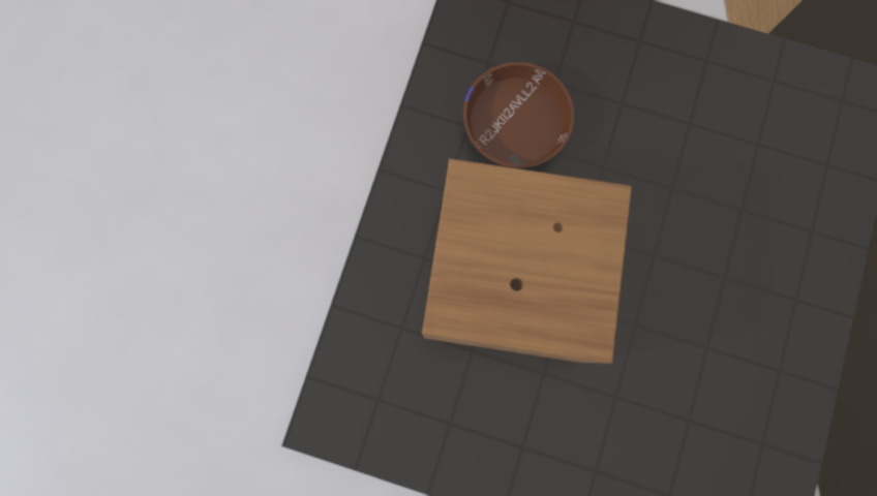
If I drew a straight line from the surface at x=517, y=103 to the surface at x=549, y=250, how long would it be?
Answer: 11.7 cm
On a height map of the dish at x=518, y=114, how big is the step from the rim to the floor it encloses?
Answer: 1.1 cm
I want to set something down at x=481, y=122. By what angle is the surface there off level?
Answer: 0 degrees
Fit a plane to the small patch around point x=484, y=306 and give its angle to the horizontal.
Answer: 0 degrees
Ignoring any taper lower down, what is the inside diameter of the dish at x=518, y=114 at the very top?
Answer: 6.0 cm
